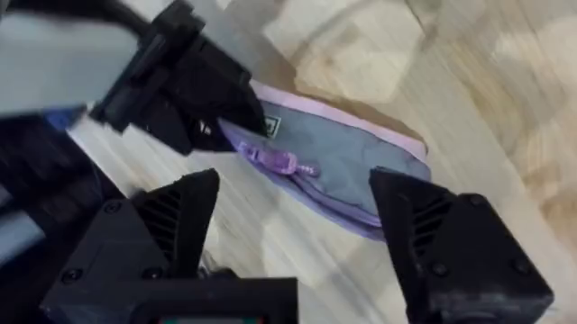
In this image, the depth of the bag at (352, 171) is roughly 28 cm.
The real-world distance between the bag at (352, 171) and the surface at (225, 156) is approximately 18 cm.
The surface at (301, 136) is at a depth of 30 cm.
Between the surface at (355, 285) and the surface at (14, 192), the one closer to the camera is the surface at (355, 285).
The difference in camera distance, the surface at (428, 70) minus the surface at (154, 310), is 20 cm.
From the viewpoint of this photo, the surface at (368, 65) is 31 cm away.
The surface at (225, 156) sits 41 cm from the camera.
The 3D distance between the surface at (355, 285) and the surface at (154, 310) comes to 38 cm.
